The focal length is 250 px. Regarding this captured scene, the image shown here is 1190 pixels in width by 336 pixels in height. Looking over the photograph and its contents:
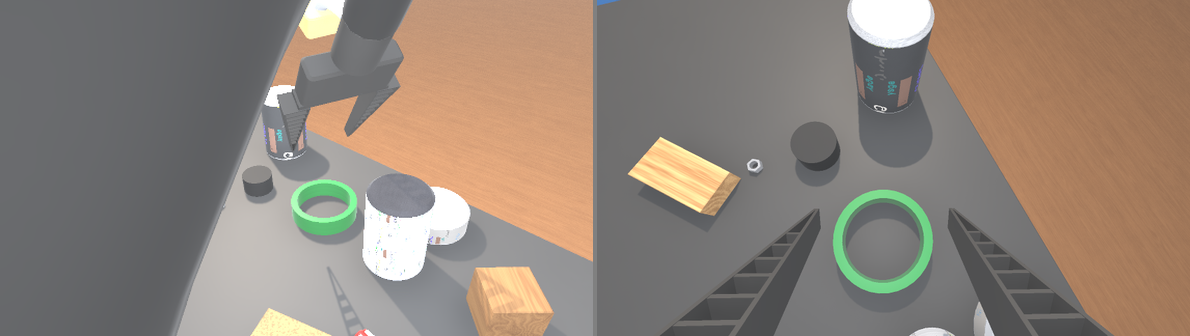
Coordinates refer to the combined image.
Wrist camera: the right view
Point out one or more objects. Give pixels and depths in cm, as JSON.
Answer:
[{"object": "cap", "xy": [815, 146], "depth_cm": 25.7}, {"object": "block", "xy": [685, 177], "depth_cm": 24.3}, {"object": "can", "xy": [889, 49], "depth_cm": 20.5}, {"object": "nut", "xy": [752, 163], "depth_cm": 27.1}]

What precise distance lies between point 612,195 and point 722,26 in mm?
234

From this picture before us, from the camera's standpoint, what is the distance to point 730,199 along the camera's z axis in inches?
10.29

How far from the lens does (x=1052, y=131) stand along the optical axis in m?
1.022

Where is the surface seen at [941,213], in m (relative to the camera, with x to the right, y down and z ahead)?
(0.052, 0.049, 0.268)

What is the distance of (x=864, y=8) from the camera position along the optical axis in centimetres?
20.8

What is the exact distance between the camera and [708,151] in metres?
0.276

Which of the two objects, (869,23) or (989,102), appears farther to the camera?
(989,102)

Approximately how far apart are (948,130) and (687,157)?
0.277 meters

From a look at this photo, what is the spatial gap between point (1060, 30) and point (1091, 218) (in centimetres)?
88.2

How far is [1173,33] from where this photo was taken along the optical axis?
4.042 ft

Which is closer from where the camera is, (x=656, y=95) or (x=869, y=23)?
(x=869, y=23)

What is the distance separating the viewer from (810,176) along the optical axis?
0.274m

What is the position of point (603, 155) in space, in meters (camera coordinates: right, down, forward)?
(-0.310, -0.013, 0.268)

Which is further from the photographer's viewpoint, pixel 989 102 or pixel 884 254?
pixel 989 102

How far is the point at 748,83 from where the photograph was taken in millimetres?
306

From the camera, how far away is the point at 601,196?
0.255 m

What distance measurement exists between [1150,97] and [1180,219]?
0.532m
